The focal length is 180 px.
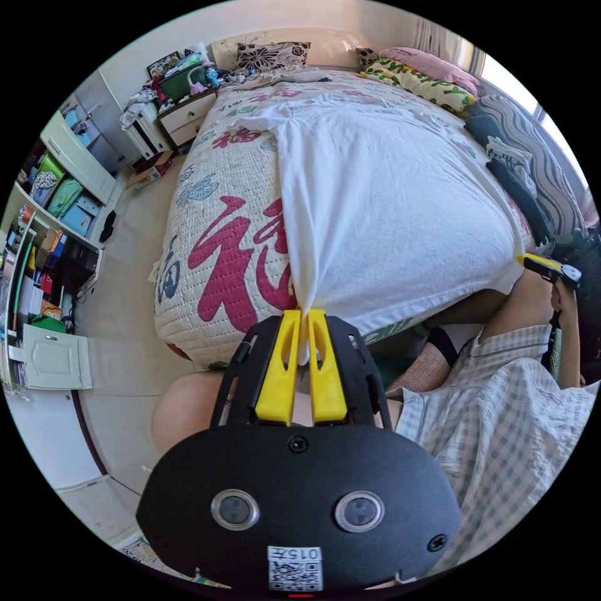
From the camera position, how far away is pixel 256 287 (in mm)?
159

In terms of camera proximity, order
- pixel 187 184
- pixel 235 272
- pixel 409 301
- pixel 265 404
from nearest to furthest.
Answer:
pixel 265 404 → pixel 235 272 → pixel 409 301 → pixel 187 184

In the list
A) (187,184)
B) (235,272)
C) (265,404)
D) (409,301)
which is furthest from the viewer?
(187,184)

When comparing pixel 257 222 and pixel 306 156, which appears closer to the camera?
pixel 257 222

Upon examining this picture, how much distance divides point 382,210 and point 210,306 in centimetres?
22.4

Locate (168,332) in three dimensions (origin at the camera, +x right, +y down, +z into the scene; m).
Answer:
(-0.163, 0.033, 0.174)

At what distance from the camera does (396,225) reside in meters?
0.178

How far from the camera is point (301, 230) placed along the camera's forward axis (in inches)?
6.45

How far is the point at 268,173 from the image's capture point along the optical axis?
0.209 meters

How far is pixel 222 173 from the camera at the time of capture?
0.217m

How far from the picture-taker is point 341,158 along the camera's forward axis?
0.713 ft

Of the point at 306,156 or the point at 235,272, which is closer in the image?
the point at 235,272

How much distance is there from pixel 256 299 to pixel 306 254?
0.204 feet

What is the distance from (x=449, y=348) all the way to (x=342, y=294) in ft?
1.242

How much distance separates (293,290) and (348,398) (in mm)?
113

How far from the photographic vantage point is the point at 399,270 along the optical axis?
0.176 metres

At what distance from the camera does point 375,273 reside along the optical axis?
0.573 feet

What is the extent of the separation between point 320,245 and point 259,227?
6.7cm

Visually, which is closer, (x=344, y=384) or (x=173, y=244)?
(x=344, y=384)

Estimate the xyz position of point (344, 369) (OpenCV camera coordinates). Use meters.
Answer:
(0.019, 0.030, 0.077)

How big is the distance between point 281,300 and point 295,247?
0.052m

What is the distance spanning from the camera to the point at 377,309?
0.604 feet

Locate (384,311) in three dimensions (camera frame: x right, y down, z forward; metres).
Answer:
(0.092, 0.006, 0.185)
